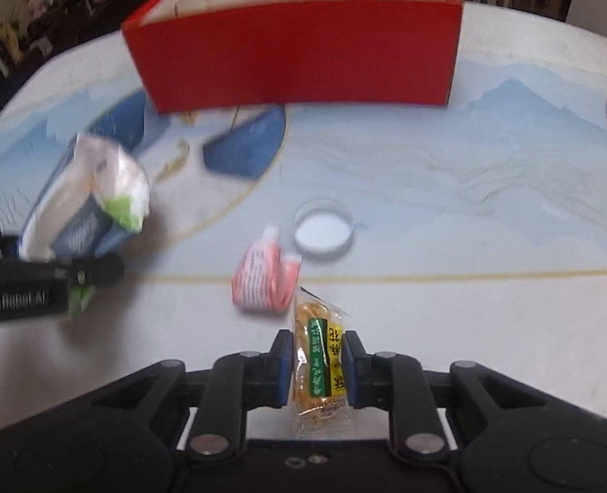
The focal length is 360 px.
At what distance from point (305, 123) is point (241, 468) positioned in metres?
0.29

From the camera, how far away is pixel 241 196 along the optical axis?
26.5 cm

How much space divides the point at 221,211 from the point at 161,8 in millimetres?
232

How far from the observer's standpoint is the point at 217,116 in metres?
0.32

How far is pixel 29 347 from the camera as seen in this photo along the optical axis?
0.718 ft

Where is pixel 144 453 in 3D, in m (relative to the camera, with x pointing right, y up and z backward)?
(-0.027, -0.035, -0.050)

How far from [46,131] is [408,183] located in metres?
0.44

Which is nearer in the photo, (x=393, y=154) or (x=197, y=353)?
(x=197, y=353)

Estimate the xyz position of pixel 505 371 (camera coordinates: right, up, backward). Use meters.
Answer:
(0.115, -0.071, -0.177)

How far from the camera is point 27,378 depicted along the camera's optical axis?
0.674 ft

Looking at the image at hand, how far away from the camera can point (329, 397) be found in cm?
13.2

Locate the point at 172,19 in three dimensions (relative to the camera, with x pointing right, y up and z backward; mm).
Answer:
(-105, 179, -235)

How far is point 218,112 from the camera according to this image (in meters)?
0.32

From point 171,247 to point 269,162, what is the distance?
3.88 inches

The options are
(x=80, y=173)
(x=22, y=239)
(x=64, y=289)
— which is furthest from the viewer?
(x=80, y=173)

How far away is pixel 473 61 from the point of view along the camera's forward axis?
1.099ft

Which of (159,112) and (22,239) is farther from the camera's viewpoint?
(159,112)

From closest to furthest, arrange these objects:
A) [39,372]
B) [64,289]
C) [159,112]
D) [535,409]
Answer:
[535,409]
[64,289]
[39,372]
[159,112]

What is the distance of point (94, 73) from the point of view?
43.1 centimetres

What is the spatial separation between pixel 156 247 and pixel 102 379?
10.2 centimetres

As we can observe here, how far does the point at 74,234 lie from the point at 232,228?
10.8cm

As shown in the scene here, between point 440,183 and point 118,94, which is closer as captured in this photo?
point 440,183

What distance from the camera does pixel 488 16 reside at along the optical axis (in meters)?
0.40
